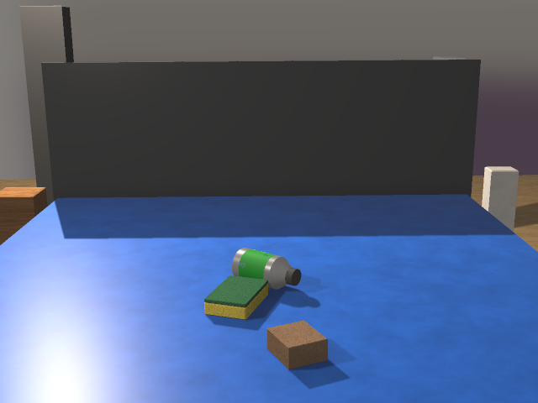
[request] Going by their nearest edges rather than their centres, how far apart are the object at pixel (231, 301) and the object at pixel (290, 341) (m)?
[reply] 0.102
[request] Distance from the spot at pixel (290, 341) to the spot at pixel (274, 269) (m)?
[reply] 0.252
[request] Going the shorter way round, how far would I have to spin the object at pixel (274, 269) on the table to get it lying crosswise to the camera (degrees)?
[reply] 37
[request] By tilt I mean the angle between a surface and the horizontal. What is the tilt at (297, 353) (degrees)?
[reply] 90
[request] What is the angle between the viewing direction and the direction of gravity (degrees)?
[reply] 75
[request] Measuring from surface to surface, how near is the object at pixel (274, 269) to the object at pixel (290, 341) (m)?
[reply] 0.169
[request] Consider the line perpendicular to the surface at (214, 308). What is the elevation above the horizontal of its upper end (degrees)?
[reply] 2
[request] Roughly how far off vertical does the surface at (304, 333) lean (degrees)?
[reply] 90
